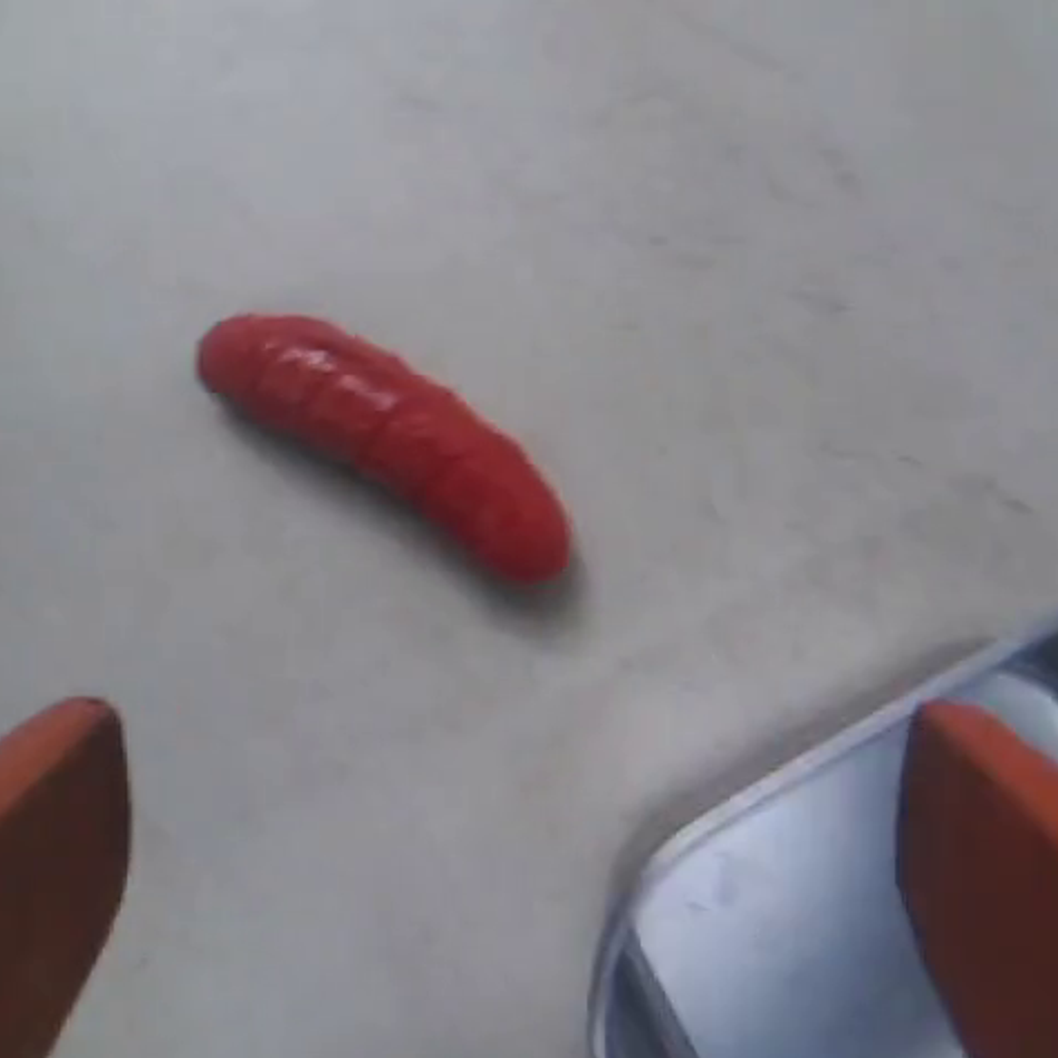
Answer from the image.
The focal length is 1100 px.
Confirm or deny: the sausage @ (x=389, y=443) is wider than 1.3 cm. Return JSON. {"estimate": true}
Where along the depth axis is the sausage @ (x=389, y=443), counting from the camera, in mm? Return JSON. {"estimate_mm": 237}
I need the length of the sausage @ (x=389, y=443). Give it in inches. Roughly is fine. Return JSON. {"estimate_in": 4}
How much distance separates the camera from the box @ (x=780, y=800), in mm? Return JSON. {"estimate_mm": 257}
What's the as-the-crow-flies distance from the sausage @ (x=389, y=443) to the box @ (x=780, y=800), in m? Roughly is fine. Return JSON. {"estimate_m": 0.12}
